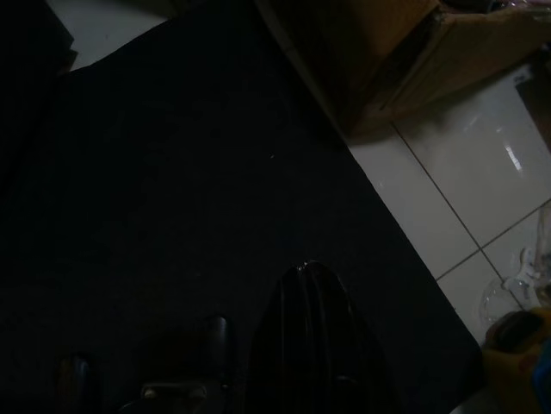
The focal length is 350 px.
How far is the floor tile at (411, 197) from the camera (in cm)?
69.8
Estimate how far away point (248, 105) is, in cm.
68.2
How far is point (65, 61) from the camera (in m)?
0.697
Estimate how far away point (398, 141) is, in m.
0.715
